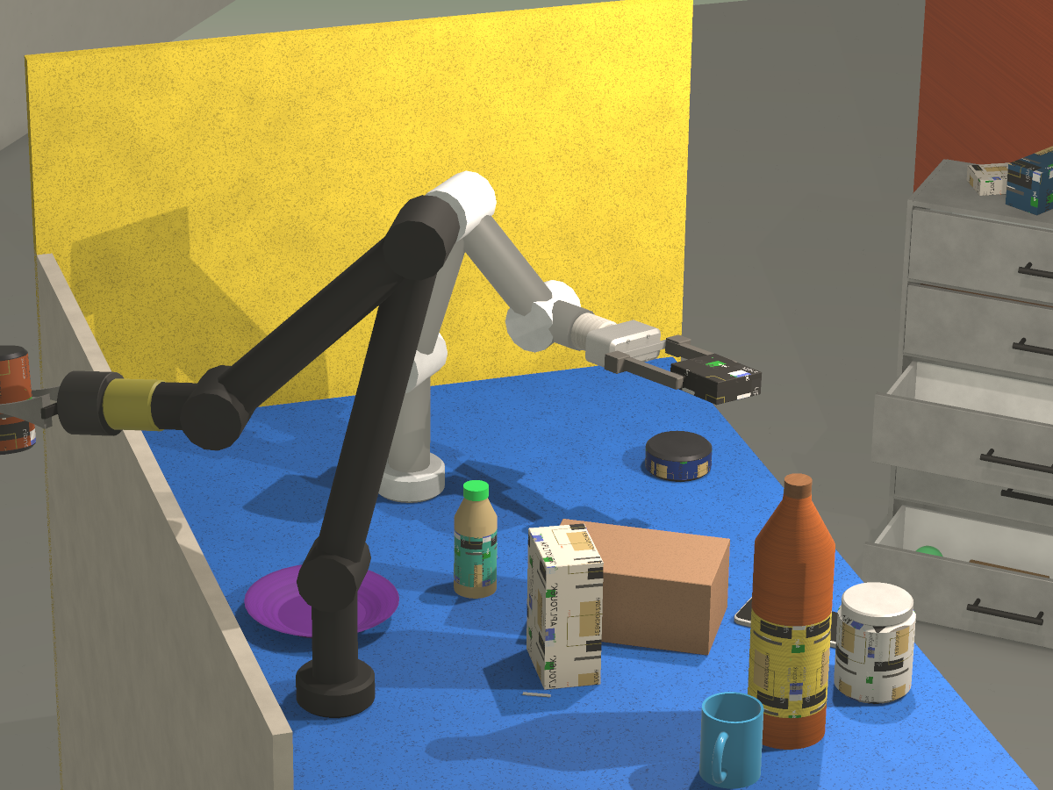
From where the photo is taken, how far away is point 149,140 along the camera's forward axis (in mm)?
4512

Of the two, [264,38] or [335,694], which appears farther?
[264,38]

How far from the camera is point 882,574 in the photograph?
6043 mm

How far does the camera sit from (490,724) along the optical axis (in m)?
3.977

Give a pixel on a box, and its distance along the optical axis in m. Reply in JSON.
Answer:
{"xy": [564, 606], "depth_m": 4.007}

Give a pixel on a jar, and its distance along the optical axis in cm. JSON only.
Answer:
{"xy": [875, 642], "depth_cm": 399.0}

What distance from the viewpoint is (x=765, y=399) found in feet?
22.521

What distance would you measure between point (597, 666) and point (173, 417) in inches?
23.08

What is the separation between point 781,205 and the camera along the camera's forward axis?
7.763 metres

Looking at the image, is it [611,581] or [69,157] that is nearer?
[611,581]

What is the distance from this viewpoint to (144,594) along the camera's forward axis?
406.3 centimetres

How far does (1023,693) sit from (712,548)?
5.957ft

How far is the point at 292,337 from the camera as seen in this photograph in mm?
3775

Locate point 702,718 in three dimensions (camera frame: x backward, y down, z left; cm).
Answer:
(-385.4, 34.9, -19.0)

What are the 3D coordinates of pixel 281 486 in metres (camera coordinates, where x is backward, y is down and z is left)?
(-4.504, 0.116, 0.310)

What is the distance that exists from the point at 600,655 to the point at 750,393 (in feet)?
1.253

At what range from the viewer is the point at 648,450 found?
14.891 feet

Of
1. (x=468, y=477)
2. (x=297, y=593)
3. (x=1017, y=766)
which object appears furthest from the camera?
(x=468, y=477)

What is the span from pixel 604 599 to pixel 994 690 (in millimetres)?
1880
